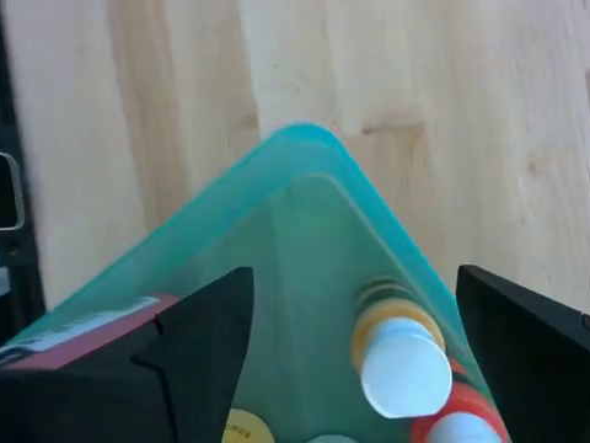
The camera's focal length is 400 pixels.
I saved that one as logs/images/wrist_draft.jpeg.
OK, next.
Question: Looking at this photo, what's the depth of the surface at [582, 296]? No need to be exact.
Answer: ~199 millimeters

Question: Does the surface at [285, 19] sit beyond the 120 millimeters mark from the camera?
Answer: Yes

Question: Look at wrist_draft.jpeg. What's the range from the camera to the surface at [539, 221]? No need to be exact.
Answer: ~202 millimeters

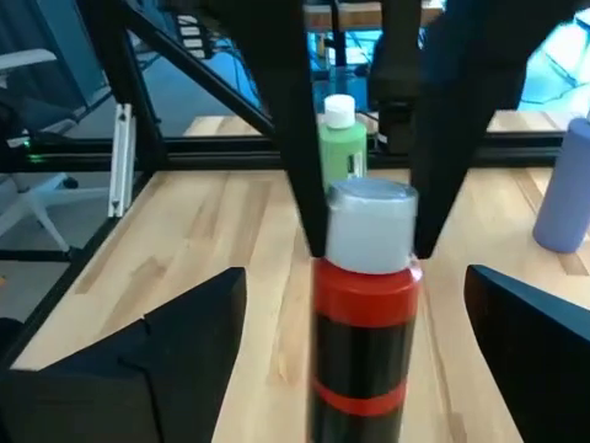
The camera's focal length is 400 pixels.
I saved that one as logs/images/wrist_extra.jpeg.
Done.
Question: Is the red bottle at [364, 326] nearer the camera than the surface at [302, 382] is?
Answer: Yes

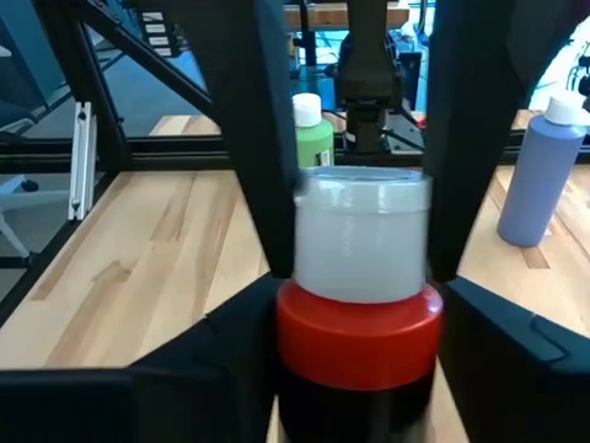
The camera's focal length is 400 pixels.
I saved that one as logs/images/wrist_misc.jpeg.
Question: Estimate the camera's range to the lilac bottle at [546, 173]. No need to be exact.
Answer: ~365 millimeters

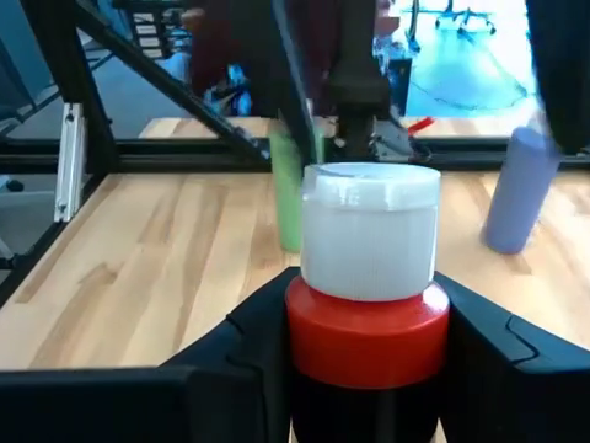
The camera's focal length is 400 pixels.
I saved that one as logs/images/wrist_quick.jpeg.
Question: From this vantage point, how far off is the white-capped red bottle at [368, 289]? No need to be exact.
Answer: ~73 millimeters

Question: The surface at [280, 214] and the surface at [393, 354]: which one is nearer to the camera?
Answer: The surface at [393, 354]

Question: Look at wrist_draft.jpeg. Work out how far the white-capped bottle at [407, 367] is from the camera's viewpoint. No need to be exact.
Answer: ~116 millimeters

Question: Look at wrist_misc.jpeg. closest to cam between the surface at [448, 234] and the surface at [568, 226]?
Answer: The surface at [448, 234]

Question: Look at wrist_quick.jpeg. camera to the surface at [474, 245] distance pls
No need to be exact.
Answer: ~444 millimeters

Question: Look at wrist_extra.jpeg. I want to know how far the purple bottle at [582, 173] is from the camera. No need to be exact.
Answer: ~348 millimeters

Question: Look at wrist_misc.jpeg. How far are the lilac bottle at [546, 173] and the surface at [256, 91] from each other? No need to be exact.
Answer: ~390 millimeters

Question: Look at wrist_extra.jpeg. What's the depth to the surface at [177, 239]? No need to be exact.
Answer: ~491 millimeters

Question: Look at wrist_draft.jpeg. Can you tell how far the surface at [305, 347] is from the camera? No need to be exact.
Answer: ~221 millimeters

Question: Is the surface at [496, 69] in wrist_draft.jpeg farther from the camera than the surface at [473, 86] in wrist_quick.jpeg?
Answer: No

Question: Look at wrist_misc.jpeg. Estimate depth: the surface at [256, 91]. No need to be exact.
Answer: ~66 millimeters

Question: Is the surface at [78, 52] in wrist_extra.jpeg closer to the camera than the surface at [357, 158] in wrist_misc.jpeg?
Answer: No

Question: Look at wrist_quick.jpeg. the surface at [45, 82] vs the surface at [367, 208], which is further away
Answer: The surface at [45, 82]

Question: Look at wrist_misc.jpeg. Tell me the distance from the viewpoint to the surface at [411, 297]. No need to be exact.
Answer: ~70 millimeters

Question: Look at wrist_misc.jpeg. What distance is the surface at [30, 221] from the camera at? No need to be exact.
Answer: ~1916 millimeters

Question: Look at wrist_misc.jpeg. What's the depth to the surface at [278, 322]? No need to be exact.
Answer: ~79 millimeters

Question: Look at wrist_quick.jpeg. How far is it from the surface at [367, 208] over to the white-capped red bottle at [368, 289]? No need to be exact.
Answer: ~15 millimeters

